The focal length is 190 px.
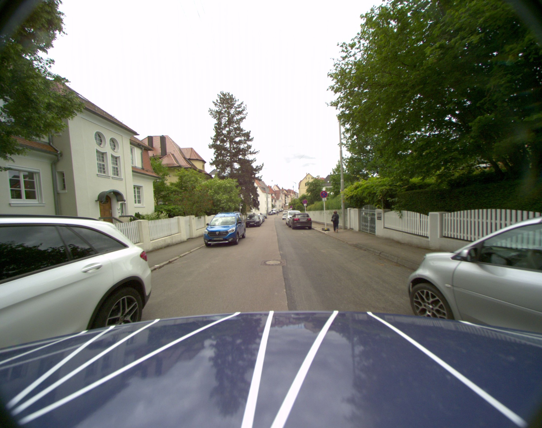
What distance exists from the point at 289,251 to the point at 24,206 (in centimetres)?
1264

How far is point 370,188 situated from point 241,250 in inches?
302

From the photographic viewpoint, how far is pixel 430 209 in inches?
291

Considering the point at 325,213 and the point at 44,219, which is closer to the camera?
the point at 44,219

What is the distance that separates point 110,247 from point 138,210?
16.8 metres

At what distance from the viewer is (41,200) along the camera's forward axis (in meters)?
9.69

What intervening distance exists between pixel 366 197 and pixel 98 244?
11063 millimetres

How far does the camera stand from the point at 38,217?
9.53 m

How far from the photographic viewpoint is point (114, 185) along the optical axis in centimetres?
1292

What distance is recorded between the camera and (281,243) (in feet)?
36.3

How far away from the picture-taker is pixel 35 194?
9.54m

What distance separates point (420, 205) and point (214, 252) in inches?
361

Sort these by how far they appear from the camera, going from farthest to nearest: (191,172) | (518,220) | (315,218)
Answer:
(315,218), (191,172), (518,220)

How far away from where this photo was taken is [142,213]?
1694cm

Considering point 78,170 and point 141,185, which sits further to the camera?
point 141,185

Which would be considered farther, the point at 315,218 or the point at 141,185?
the point at 315,218

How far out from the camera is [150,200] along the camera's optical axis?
18179mm

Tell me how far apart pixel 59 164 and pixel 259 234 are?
12.6 metres

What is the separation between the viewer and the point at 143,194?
56.3 feet

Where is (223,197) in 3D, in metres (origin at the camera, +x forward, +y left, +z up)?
(19.75, 5.04, 1.89)

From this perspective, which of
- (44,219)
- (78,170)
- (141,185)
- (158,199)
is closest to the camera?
(44,219)

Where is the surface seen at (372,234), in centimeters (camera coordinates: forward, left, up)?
(1171, -615, -114)

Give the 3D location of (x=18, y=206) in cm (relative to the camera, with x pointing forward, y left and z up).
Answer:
(875, 1166, 42)
